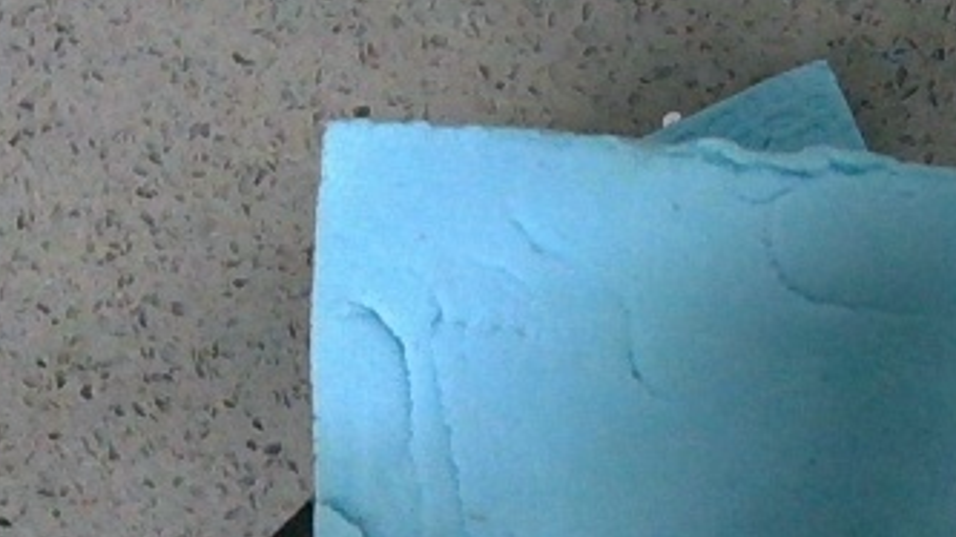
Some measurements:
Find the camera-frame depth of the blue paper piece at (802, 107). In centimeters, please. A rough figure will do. 19 centimetres
